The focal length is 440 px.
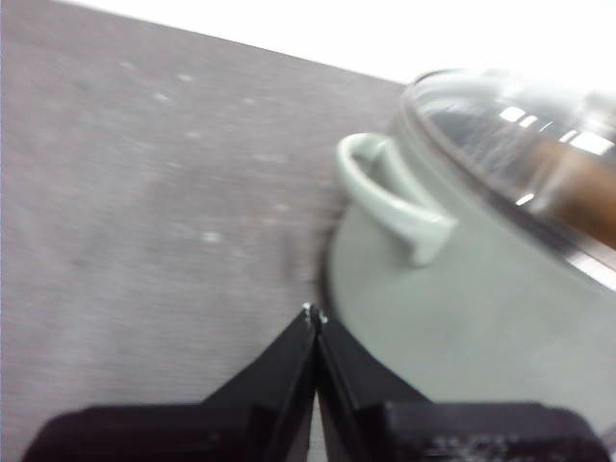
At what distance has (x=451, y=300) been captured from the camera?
0.186 m

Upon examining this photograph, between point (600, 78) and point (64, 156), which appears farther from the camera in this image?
point (600, 78)

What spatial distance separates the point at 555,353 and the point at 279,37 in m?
0.656

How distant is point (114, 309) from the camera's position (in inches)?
9.72

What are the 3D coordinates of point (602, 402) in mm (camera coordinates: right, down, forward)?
(109, 65, 167)

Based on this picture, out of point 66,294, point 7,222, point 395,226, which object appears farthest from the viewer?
point 7,222

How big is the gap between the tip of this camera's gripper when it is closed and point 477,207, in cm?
8.4

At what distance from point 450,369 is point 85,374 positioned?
0.568ft

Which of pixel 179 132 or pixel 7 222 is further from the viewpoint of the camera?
pixel 179 132

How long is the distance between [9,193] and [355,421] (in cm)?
31.2

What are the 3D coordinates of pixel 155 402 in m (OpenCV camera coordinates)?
(-0.078, 0.083, 0.213)

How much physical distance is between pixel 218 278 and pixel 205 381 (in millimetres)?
75

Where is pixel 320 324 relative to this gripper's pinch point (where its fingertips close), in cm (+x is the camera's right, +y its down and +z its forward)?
(0.2, -0.2, -1.8)

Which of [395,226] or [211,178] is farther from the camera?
[211,178]

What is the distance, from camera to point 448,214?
0.598ft

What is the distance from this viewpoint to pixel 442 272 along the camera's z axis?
0.187 meters

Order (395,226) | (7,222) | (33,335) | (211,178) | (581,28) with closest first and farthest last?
(395,226)
(33,335)
(7,222)
(211,178)
(581,28)

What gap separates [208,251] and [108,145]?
0.485ft

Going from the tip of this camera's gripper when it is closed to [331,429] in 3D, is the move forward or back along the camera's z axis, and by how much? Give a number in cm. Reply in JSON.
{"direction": "back", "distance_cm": 3.6}

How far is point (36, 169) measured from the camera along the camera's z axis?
0.320 meters

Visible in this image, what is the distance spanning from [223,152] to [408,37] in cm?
45.8

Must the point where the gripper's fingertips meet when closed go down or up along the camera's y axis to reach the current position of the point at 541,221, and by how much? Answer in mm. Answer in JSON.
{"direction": "up", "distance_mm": 30}

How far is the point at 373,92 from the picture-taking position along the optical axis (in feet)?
2.237

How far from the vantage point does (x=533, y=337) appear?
168mm

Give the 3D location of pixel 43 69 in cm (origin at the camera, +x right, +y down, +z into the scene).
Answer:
(-27.6, -16.5, 44.5)

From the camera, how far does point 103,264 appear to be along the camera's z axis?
269mm

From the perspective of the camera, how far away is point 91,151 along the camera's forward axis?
35.8 centimetres
